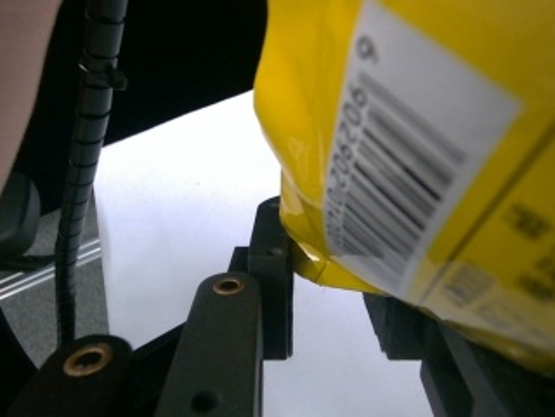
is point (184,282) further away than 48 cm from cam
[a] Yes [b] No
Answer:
b
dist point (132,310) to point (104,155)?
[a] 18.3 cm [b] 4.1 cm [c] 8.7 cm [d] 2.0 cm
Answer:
a
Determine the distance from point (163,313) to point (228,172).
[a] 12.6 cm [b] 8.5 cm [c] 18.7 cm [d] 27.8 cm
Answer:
a
